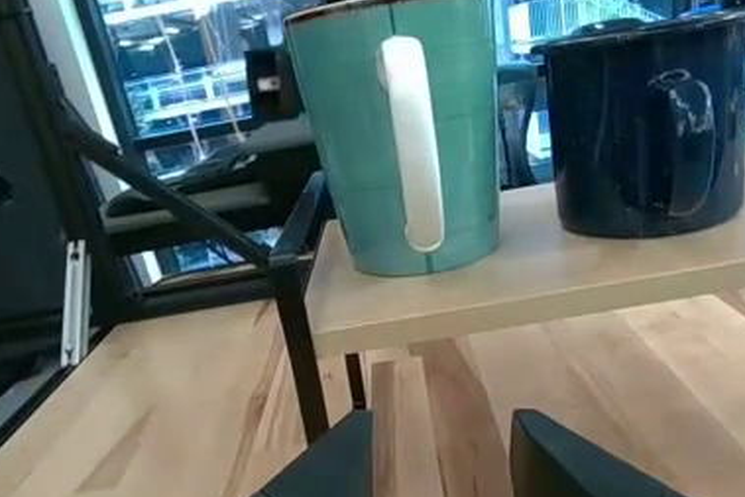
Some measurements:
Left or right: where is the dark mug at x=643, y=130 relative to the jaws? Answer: Right
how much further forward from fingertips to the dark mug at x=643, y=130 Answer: 0.183 m
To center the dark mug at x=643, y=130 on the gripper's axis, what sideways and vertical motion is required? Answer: 0.095 m to the right; 0.040 m up
